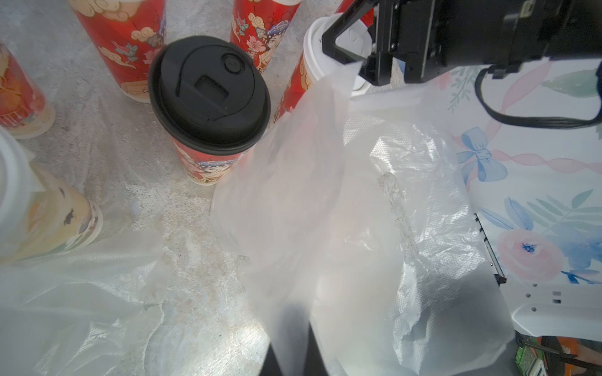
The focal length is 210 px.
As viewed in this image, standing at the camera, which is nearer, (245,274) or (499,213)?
(245,274)

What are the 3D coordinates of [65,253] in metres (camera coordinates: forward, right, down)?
(0.230, -0.253, 0.063)

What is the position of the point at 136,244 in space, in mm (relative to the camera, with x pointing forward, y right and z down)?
(258, -195, 61)

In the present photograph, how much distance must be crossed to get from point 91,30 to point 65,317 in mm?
268

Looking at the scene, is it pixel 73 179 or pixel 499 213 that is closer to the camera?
pixel 73 179

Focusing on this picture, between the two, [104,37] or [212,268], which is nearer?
[104,37]

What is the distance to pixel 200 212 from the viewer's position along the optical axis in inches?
11.63

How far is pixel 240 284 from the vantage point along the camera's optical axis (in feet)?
0.99

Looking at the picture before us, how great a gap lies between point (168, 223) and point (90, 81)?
195mm

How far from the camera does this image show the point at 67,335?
0.22m

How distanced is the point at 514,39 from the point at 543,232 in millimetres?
623

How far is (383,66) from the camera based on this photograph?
173 mm

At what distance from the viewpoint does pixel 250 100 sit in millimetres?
160

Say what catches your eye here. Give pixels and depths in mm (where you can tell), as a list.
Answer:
- clear plastic carrier bag (325, 212)
- red-printed milk tea cup (317, 54): 218 mm
- cream-printed cup (49, 221): 145 mm

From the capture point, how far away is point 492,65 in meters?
0.15

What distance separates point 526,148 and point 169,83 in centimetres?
69.8

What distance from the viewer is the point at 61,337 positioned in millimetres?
217

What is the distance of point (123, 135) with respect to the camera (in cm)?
27.2
